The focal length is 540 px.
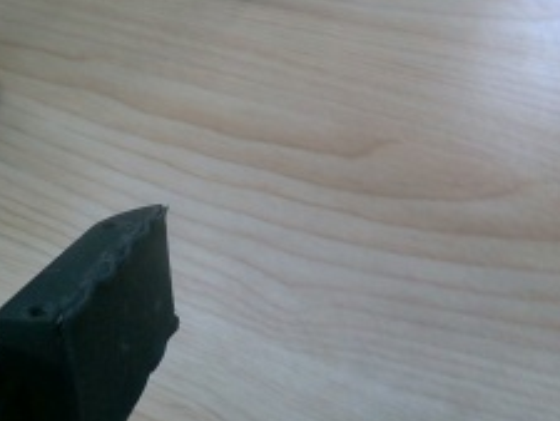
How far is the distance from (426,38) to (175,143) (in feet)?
0.373

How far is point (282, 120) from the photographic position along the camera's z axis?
0.206m

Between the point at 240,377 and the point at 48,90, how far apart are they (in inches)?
5.75

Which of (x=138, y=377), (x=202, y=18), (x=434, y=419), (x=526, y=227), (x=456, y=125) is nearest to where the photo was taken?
(x=138, y=377)

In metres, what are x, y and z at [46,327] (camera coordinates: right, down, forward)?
(-0.027, 0.013, 0.065)

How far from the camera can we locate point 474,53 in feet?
0.713

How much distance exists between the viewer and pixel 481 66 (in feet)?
0.697

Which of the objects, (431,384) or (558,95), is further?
(558,95)

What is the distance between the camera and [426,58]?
0.218 m

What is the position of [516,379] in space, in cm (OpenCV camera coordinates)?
(6.5, 4.6, 14.3)

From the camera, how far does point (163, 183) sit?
19.4 centimetres

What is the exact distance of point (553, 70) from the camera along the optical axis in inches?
8.15

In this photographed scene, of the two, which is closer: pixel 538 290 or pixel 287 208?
pixel 538 290

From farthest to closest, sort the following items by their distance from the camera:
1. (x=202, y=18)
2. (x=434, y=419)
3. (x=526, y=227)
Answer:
(x=202, y=18) > (x=526, y=227) > (x=434, y=419)

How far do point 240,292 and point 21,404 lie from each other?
100 millimetres

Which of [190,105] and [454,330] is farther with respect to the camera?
[190,105]

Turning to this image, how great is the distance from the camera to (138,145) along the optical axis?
0.206 m

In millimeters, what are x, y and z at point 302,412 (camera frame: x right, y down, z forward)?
(6, 54, 145)

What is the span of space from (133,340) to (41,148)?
0.149m

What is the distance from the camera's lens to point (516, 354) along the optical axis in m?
0.147

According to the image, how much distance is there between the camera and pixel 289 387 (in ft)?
0.489

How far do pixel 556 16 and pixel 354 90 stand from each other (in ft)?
0.332

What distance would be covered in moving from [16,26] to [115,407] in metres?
0.230
